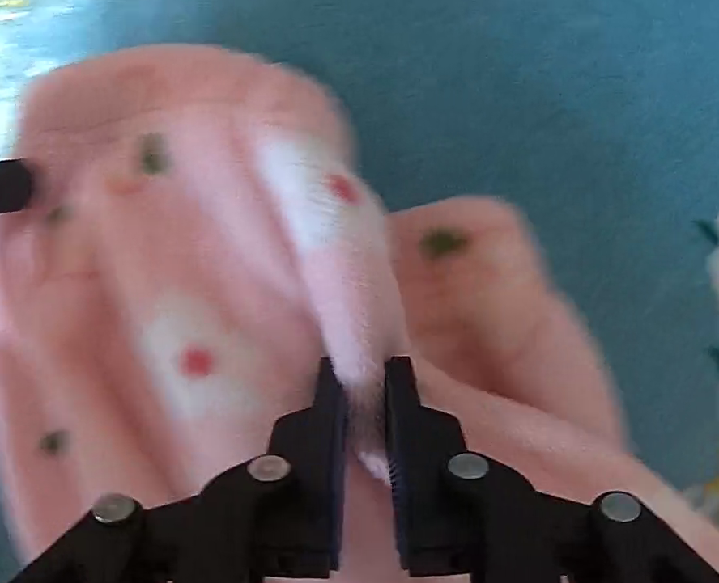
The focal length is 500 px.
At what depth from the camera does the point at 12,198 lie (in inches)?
5.94

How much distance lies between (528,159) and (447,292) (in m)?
0.07

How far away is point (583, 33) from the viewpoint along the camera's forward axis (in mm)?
186

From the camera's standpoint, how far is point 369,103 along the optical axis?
191 millimetres

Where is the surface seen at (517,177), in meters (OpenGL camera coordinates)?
(0.060, 0.042, -0.180)

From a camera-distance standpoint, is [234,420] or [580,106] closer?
[234,420]

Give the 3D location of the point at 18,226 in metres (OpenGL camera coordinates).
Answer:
(-0.130, 0.022, -0.157)

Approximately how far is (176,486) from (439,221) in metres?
0.12

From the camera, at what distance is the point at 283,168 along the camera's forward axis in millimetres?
136

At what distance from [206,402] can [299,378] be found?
0.03 metres

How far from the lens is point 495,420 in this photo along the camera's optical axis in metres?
0.13

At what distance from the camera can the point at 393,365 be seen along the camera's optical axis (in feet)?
0.37

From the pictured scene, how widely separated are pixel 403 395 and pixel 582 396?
2.72 inches

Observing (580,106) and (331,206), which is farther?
(580,106)

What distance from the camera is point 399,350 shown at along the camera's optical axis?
12.1 cm

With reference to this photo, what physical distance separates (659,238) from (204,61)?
0.610 feet

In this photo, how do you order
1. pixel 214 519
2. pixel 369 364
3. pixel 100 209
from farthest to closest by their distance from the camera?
pixel 100 209, pixel 369 364, pixel 214 519

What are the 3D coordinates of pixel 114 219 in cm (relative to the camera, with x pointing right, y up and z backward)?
(-8.5, 2.3, -15.7)

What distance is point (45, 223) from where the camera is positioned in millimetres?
160

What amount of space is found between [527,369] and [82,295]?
14.8 cm

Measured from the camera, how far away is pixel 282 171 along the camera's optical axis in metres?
0.14

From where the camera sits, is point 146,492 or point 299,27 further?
point 299,27

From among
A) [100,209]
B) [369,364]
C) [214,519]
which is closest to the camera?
[214,519]
